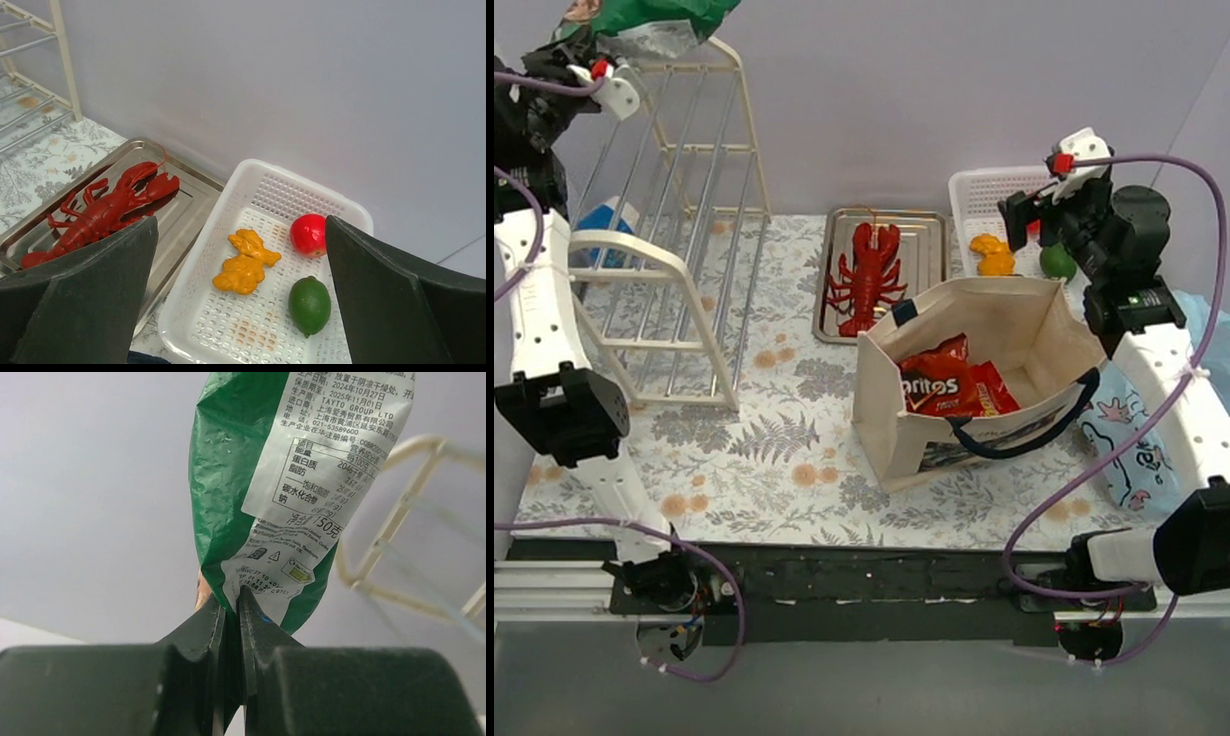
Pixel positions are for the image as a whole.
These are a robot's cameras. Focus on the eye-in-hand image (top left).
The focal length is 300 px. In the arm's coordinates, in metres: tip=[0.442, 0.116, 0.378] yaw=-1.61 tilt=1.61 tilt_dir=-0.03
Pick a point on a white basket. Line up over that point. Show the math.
White basket: pixel (304, 199)
Where the gripper would land: (185, 350)
Offset right in the picture ~ 0.188 m
Offset up in the picture ~ 0.277 m
Picture right, in the arm's axes = (cos(yaw), sin(yaw)) = (cos(-1.61), sin(-1.61)) = (-0.039, -0.999)
Picture up, in the arm's axes = (-sin(yaw), cos(yaw)) = (0.999, -0.039)
Move = offset right * picture right + offset up * picture up = 0.188 * (-0.039, -0.999) + 0.277 * (0.999, -0.039) = (0.269, -0.199) m
Target = tip + move = (0.442, 0.116) + (0.269, -0.199) = (0.711, -0.083) m
Distance to move = sqrt(0.269**2 + (-0.199)**2) = 0.335 m
Already lined up (within 0.02 m)? 0.335 >= 0.02, so no
